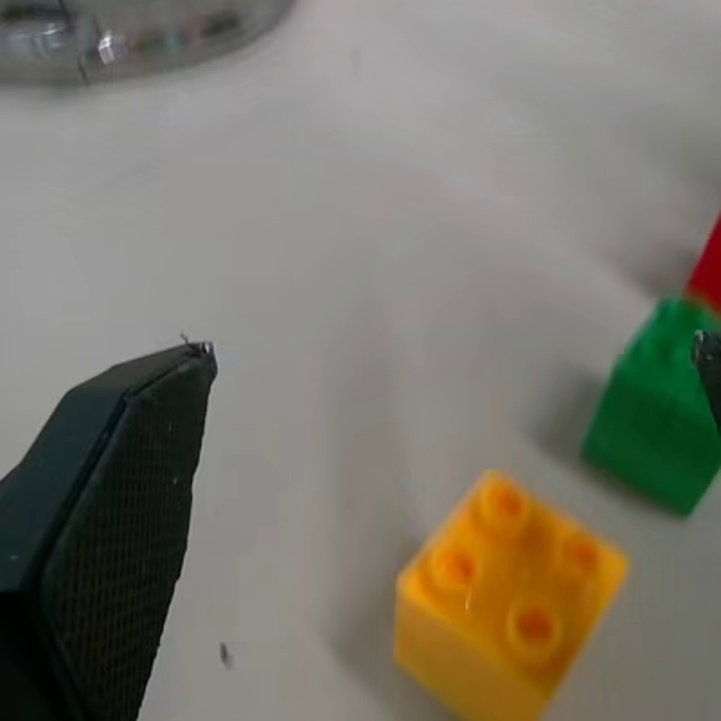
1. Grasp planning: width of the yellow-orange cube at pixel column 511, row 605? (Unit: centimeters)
Around 2.9 cm, I'd say.
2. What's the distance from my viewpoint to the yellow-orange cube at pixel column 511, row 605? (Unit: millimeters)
Maybe 114 mm.
